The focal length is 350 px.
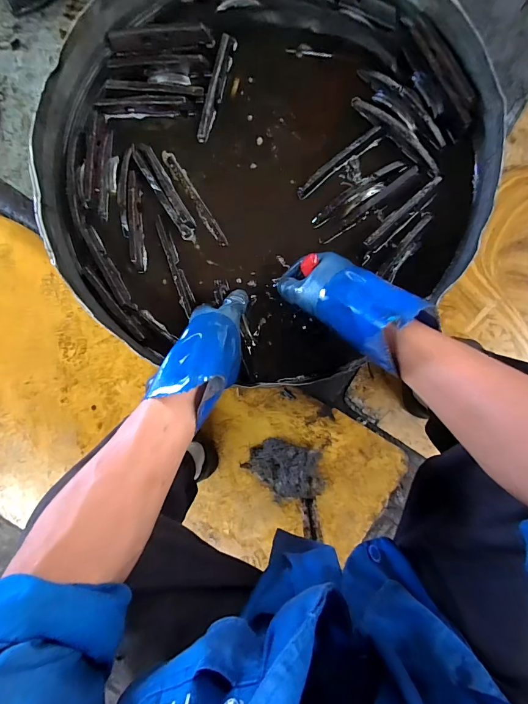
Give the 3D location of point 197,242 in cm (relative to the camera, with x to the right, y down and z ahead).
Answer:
(-9.5, -15.6, 49.5)

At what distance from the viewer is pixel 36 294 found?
88.3 centimetres

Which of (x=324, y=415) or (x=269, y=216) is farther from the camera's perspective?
(x=324, y=415)

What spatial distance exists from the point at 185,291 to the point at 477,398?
37.6 cm

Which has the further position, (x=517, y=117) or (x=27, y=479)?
(x=27, y=479)

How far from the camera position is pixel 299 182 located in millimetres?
482

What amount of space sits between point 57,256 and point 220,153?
26.2 cm

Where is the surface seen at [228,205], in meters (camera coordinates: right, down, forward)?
(-0.050, -0.207, 0.491)

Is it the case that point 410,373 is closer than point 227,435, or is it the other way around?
point 410,373

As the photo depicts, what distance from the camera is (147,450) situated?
13.20 inches

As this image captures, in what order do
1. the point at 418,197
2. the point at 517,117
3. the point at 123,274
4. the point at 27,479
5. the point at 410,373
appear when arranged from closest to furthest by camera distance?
1. the point at 410,373
2. the point at 418,197
3. the point at 123,274
4. the point at 517,117
5. the point at 27,479

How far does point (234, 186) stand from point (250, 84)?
5.59 inches

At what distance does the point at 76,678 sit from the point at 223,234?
1.540 ft

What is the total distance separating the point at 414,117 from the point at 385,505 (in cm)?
77.8

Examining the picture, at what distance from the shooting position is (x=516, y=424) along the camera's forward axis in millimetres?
277

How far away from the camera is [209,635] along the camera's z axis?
0.254 meters

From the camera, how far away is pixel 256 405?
2.806 ft

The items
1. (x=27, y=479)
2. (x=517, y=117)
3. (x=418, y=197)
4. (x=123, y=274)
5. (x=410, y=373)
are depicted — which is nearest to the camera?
(x=410, y=373)

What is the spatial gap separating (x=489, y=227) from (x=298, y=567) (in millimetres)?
875

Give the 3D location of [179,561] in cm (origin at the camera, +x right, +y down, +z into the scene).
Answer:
(-10.2, 25.4, 42.3)

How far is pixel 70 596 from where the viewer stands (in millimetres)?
266

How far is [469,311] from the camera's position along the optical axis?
838mm

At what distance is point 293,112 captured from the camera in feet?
1.575
